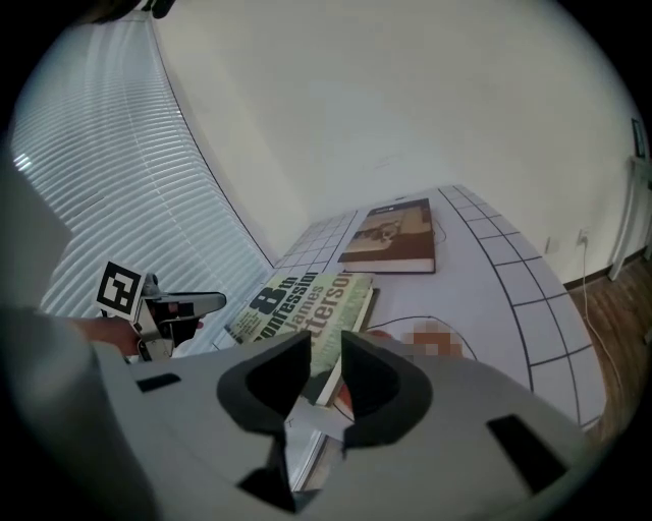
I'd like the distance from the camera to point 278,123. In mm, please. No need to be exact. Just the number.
470
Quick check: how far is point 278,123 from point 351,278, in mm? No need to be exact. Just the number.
650
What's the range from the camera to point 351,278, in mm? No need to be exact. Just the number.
217
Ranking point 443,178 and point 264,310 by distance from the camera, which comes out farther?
point 443,178
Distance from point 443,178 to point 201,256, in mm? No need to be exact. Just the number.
764
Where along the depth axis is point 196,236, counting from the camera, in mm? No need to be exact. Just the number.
336
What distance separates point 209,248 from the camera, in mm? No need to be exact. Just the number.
363
